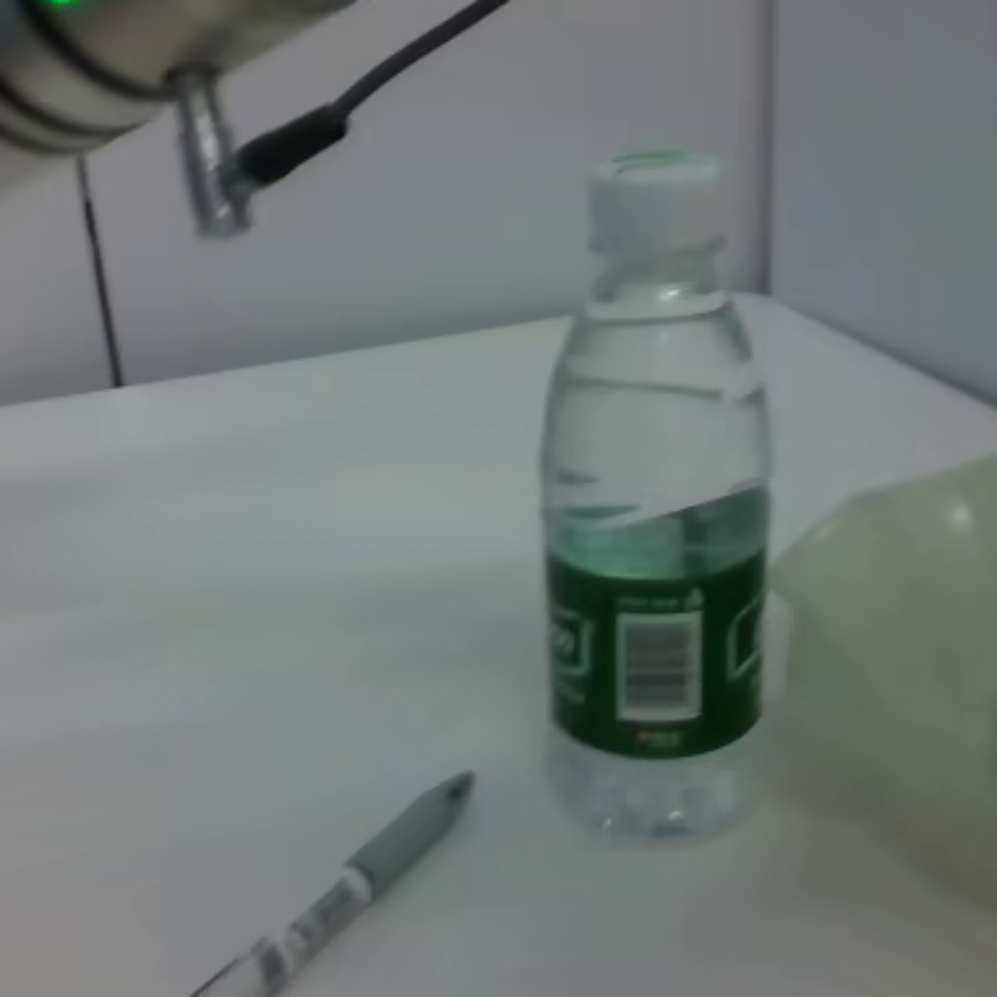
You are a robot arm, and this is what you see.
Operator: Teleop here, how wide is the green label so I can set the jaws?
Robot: About 55 mm
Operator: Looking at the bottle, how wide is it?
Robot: About 57 mm
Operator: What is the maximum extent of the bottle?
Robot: About 179 mm
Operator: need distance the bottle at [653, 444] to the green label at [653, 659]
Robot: About 56 mm
